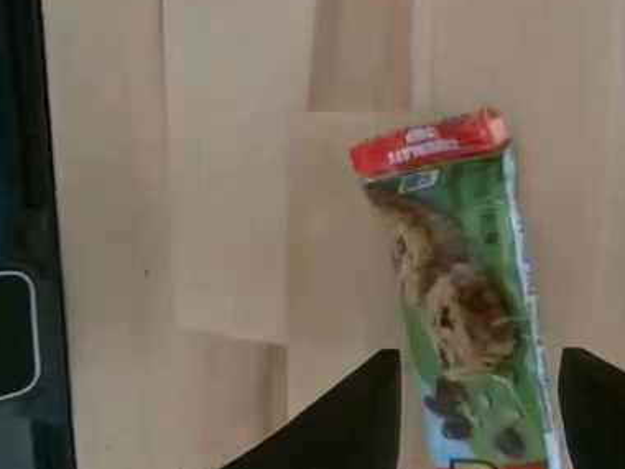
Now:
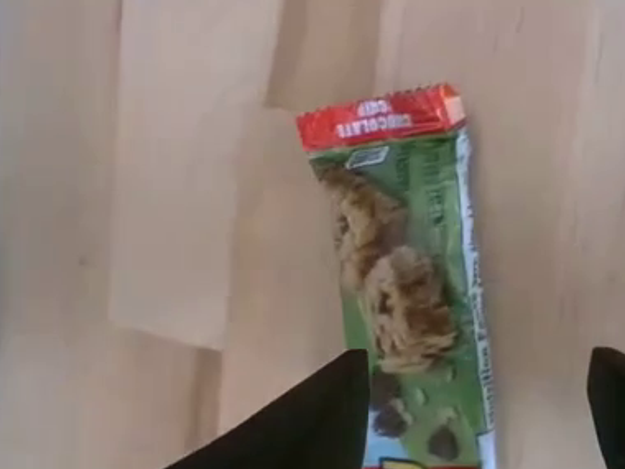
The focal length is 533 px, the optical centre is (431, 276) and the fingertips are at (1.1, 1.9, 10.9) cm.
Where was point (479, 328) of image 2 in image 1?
[537, 335]
